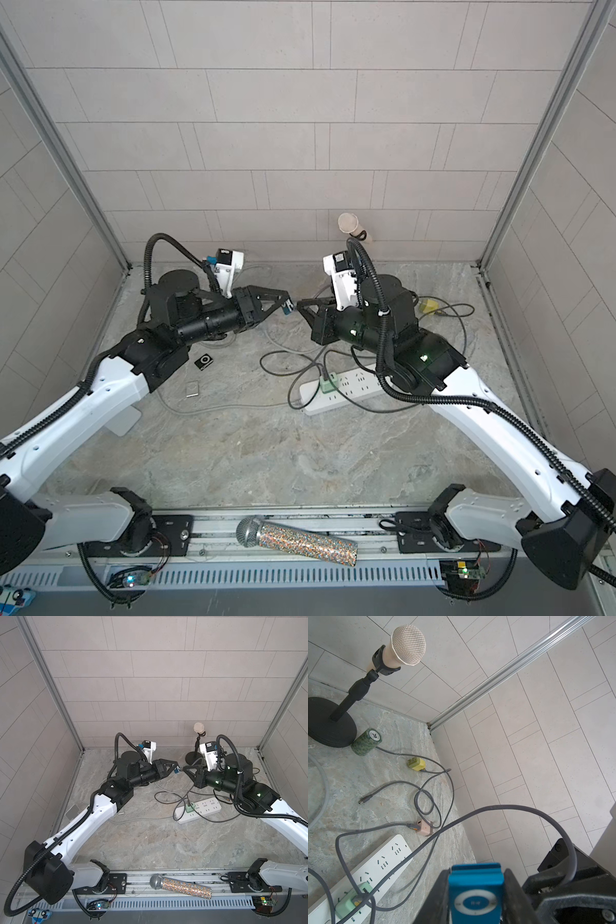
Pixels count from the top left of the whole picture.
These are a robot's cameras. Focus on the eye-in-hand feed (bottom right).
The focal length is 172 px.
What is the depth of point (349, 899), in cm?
25.6
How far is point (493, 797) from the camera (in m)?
0.738
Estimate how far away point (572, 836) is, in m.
0.633
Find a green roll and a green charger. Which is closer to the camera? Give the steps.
Green roll: at (367, 742), depth ≈ 40.7 cm
Green charger: at (350, 902), depth ≈ 25.5 cm
Compare the depths: 25.5 < 40.7
Answer: green charger
